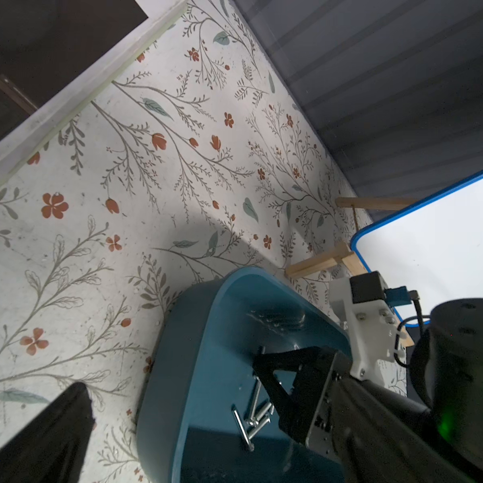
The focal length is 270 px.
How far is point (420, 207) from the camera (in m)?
0.259
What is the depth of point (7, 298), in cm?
15.2
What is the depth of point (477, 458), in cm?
12.7
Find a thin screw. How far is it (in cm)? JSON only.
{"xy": [250, 446], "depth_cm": 25.3}
